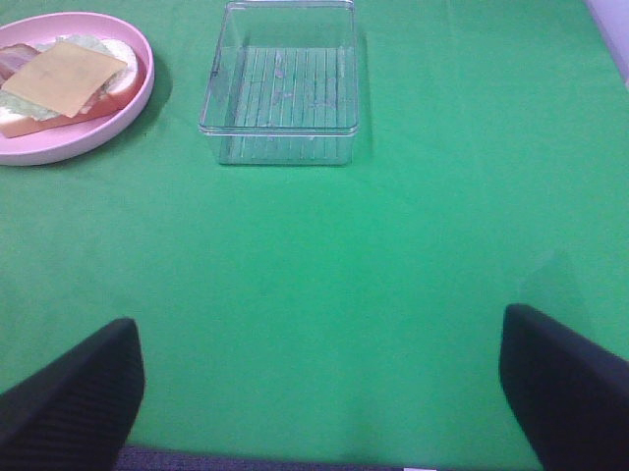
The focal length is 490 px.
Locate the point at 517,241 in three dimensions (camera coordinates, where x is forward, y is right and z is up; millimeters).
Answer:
(391, 160, -19)

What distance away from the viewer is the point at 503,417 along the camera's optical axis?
316 millimetres

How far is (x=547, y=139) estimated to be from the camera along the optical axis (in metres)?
0.456

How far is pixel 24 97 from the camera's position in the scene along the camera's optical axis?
45.8cm

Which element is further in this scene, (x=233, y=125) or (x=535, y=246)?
(x=233, y=125)

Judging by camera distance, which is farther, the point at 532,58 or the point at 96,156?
the point at 532,58

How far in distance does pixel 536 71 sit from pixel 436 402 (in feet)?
1.196

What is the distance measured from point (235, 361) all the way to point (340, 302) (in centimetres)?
8.5

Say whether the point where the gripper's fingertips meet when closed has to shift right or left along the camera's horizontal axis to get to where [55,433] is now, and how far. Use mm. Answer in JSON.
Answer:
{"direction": "left", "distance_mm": 44}

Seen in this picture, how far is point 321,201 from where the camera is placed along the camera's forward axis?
0.418m

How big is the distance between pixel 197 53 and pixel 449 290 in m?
0.368

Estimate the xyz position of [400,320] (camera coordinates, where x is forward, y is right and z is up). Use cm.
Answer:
(35.5, 6.2, -7.4)

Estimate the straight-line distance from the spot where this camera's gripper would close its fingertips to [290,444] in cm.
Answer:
21.9

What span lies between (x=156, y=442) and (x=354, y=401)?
12.7 centimetres

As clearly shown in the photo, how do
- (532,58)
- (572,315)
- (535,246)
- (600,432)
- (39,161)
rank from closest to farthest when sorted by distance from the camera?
(600,432), (572,315), (535,246), (39,161), (532,58)

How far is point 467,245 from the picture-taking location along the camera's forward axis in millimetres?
390

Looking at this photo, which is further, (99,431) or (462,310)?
(462,310)

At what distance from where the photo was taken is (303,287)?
14.60 inches

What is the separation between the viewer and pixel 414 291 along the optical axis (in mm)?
367

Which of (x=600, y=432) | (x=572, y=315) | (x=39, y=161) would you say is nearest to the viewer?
(x=600, y=432)

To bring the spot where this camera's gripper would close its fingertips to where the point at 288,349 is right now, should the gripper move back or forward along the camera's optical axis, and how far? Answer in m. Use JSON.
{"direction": "forward", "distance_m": 0.223}

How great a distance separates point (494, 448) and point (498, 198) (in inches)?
7.82

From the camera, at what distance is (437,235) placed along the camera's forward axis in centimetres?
39.6

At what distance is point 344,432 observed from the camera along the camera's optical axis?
31.3 centimetres

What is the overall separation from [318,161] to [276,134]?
5.0 centimetres

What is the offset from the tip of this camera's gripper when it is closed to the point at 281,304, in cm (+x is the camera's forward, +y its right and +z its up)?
(24.3, -2.5, -3.3)

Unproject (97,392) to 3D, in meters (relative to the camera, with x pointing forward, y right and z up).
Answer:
(0.099, -0.043, -0.035)
